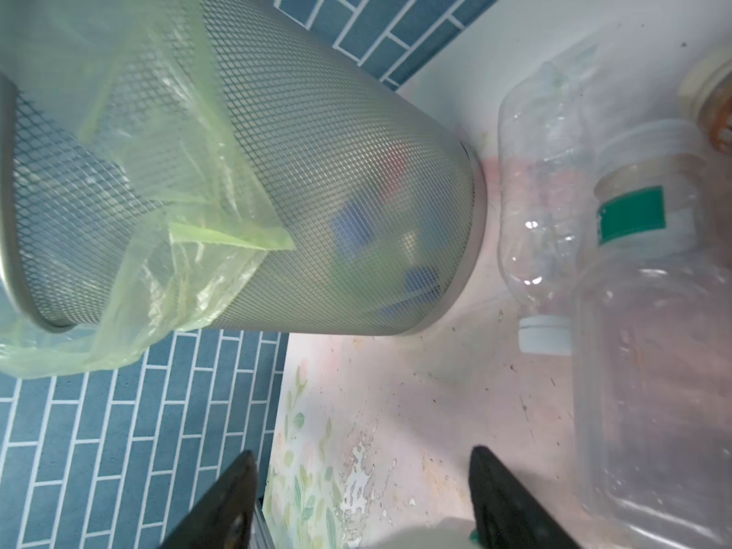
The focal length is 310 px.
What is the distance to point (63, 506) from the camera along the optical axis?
502 millimetres

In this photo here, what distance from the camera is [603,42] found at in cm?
22.2

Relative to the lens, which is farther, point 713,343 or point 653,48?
point 653,48

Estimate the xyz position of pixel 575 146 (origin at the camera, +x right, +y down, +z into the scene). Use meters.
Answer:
(0.145, -0.083, 0.222)

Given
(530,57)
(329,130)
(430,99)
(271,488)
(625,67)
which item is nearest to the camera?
(329,130)

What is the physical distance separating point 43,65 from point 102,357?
0.408 feet

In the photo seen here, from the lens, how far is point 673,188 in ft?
0.46

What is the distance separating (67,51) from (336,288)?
0.16m

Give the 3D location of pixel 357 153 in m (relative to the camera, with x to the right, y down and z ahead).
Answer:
(-0.006, -0.071, 0.197)

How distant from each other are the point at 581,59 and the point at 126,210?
0.30 m

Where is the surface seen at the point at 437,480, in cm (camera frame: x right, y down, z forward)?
(6.1, 16.8, 26.4)

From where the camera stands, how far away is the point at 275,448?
0.61 metres

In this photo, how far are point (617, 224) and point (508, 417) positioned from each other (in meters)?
0.14

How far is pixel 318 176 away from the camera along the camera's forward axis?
0.18 m

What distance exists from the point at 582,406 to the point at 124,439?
2.345ft

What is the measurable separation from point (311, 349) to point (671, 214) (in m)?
0.49

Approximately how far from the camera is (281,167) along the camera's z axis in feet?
0.56

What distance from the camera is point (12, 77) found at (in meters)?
0.10

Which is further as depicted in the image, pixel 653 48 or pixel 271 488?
pixel 271 488

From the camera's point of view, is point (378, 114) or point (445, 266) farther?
point (445, 266)

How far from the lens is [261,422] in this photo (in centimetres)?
68.0

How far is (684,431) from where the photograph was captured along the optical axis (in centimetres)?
14.6

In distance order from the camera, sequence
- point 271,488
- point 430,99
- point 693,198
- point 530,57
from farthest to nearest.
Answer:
point 271,488 → point 430,99 → point 530,57 → point 693,198
